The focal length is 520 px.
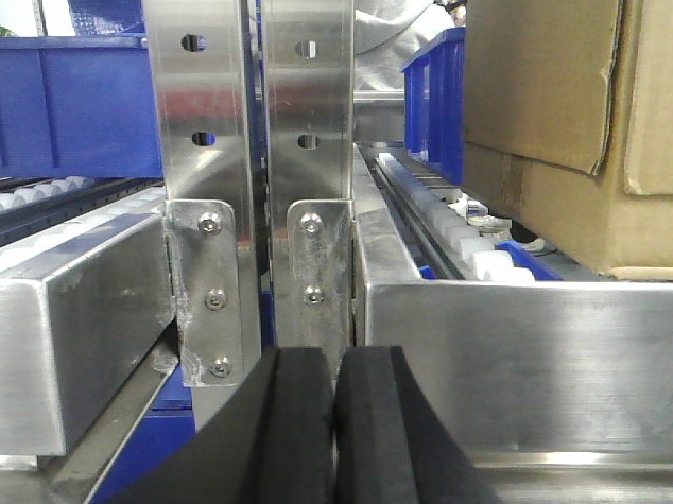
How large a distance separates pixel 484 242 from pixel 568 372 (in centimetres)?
17.9

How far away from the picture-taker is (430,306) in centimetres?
20.4

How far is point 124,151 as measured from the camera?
2.300 feet

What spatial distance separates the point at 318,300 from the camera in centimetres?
32.7

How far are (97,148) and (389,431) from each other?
71.8 centimetres

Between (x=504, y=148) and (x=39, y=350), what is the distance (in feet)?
1.144

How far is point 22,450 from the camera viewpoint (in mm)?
209

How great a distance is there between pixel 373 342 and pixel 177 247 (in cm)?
16.4

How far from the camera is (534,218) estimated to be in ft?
1.238

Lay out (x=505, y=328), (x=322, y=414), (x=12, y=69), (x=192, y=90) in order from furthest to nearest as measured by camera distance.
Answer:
(x=12, y=69)
(x=192, y=90)
(x=505, y=328)
(x=322, y=414)

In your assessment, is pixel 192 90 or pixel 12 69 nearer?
pixel 192 90

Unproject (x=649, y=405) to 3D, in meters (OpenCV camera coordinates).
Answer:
(0.124, 0.061, 0.216)

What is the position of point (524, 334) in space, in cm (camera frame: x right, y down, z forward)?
(7.1, 3.1, 20.3)

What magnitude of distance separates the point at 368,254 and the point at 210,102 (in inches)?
4.68

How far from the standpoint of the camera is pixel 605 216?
0.272 metres

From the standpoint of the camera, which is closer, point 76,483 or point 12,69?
point 76,483

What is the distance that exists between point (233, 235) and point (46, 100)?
0.527m

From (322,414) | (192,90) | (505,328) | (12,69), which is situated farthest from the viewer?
(12,69)

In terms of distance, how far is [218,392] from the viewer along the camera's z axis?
14.15 inches

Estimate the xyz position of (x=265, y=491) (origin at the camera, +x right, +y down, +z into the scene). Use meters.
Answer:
(-0.009, 0.031, 0.071)

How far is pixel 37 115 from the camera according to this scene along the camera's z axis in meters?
0.690

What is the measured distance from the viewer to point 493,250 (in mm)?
328

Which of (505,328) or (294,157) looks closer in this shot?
(505,328)
